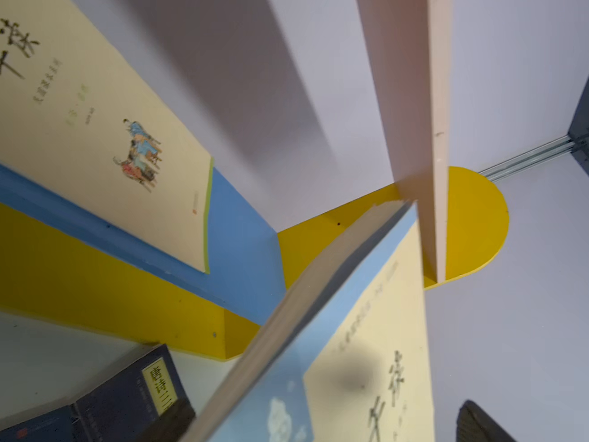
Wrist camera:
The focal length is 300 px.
Query: If the camera turned away from the navy book seen at (115, 412) by mistake, from which edge of the view would the navy book seen at (115, 412) leave, left or right?
Result: Left
Query: If this photo were flipped vertically, would the cream book seen at (13, 77) appear on the right or left side of the gripper?
Result: Left
